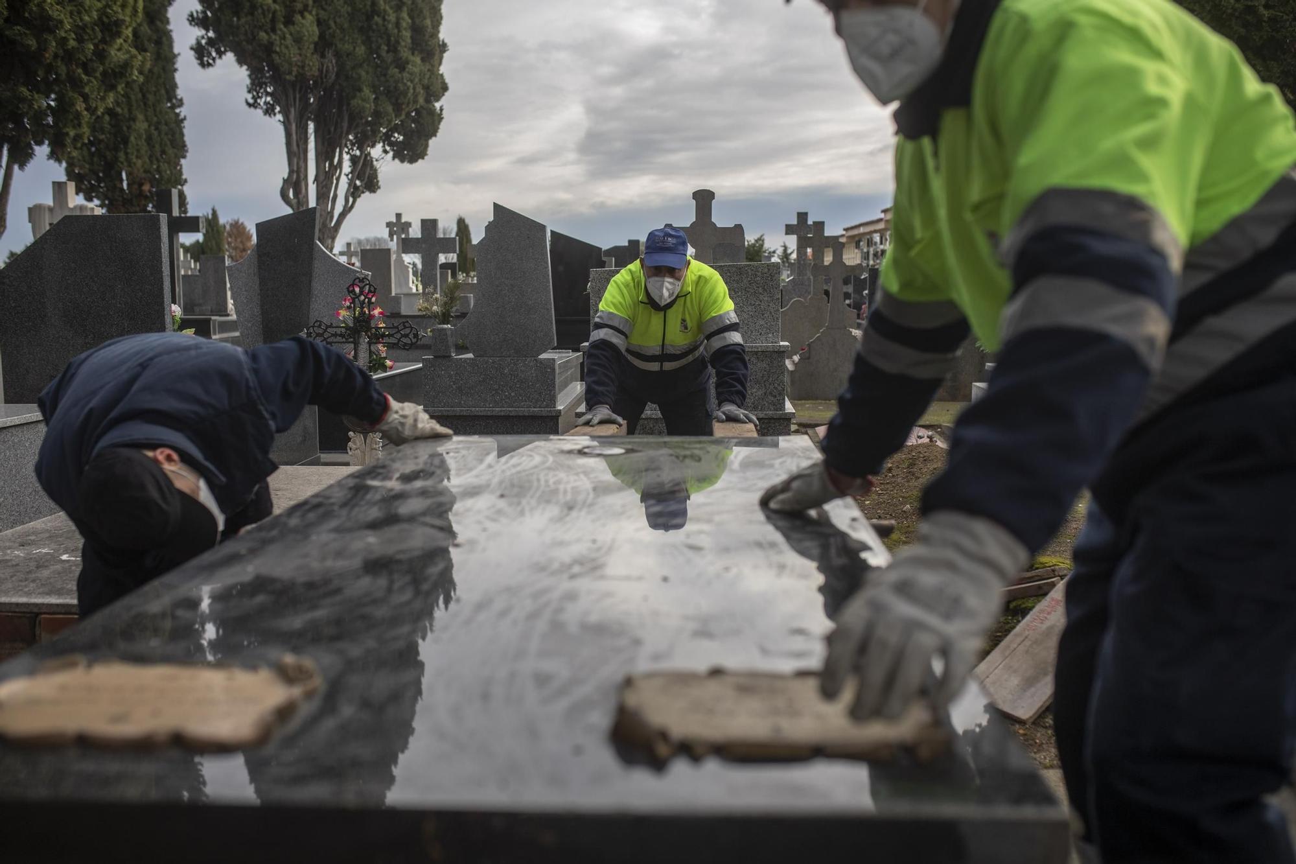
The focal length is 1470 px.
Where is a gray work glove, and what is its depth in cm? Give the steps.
Location: (921, 614)
Endpoints: (851, 715), (999, 525)
Size in the image = √((999 - 851)² + (715 - 525)²) = 241 px
Physical size ≈ 23.4 cm
Depth = focal length × physical size / size in the image = 1470 × 23.4 / 241 = 142.7 cm
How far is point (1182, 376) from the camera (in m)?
1.655
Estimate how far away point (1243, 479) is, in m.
1.602
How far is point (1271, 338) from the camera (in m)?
1.628
